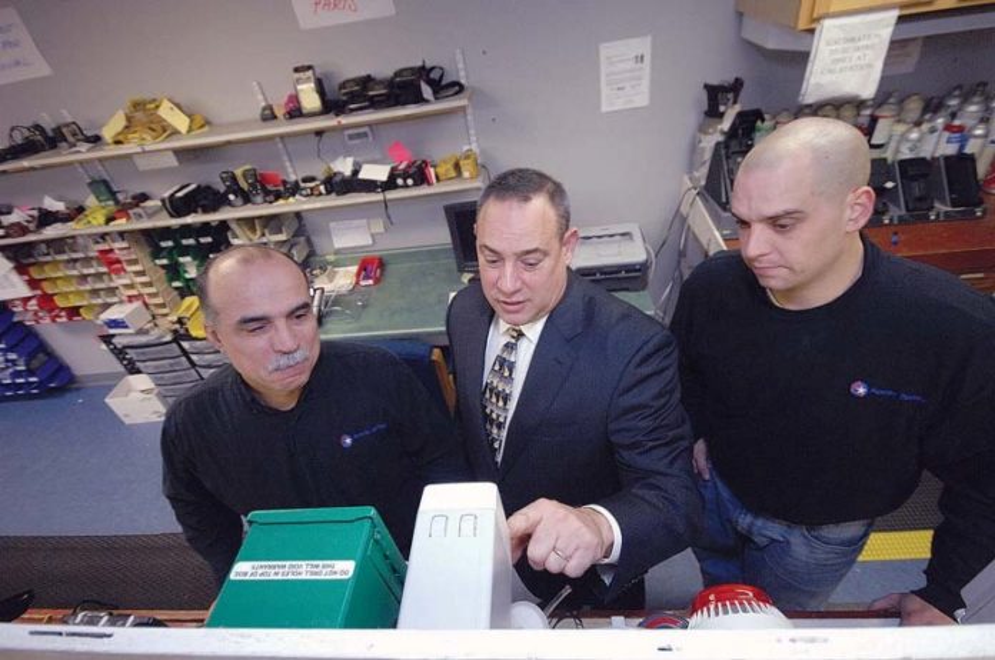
**How far is the man with mustache at pixel [293, 417] from me, looking through this camera? In mm, please.**
Approx. 1101 mm.

**How far is the man in suit at pixel [568, 405] from me, looking through this camera? In mm, please.**
Approx. 1047 mm.

**How far is the cardboard box at pixel [136, 400] from me, looking through this camera? In mm, please.**
Approx. 2499 mm.

**How far is the spot at [578, 422] from me, looking through this camera? In mm, please.**
Approx. 1048 mm.

**How far is the spot at [628, 360] from me, looking through this camera? In mm, please.**
Approx. 1014 mm.

**How far is the spot at [612, 357] from me, looking through this camera? In mm, please.**
Approx. 1027 mm.

